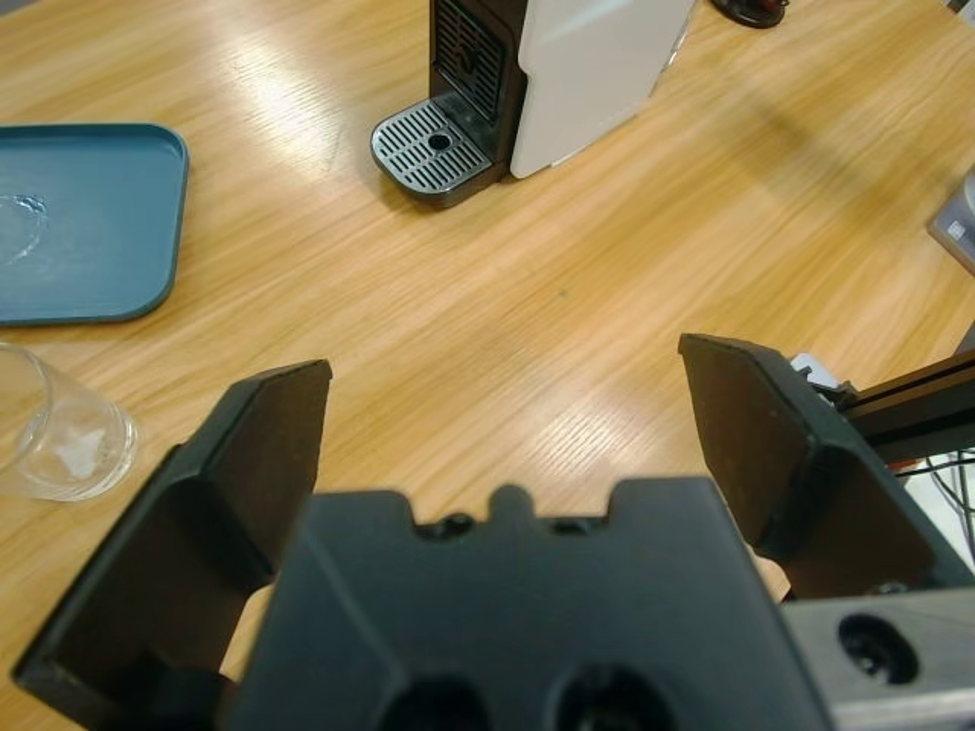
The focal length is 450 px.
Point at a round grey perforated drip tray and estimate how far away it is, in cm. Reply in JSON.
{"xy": [421, 148], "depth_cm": 36.4}
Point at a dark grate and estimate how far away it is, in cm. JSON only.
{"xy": [468, 60], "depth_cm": 32.0}
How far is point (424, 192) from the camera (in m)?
0.352
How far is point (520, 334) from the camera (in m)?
0.355
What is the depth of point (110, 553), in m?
0.060
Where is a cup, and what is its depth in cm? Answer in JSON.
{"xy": [69, 440], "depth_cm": 23.7}
